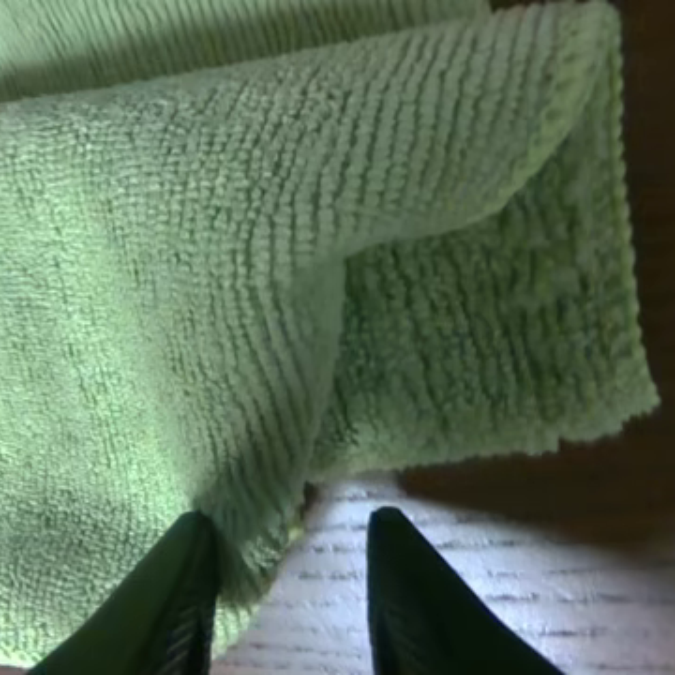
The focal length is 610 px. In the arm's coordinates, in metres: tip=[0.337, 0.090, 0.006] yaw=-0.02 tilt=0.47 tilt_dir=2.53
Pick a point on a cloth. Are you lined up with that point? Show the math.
Cloth: pixel (150, 259)
Where the gripper would land: (280, 558)
Error right in the picture: about -0.021 m
Error up in the picture: about 0.046 m
Picture right, in the arm's axes = (cos(yaw), sin(yaw)) = (cos(-0.02), sin(-0.02)) = (1.000, -0.020)
Picture up, in the arm's axes = (-sin(yaw), cos(yaw)) = (0.020, 1.000)
Move = error right * picture right + error up * picture up = -0.021 * (1.000, -0.020) + 0.046 * (0.020, 1.000) = (-0.020, 0.046) m
Goal = tip + move = (0.337, 0.090) + (-0.020, 0.046) = (0.317, 0.136) m
Length of the move = sqrt((-0.020)^2 + 0.046^2) = 0.050 m
Lined up (within 0.02 m)? 0.050 >= 0.02, so no
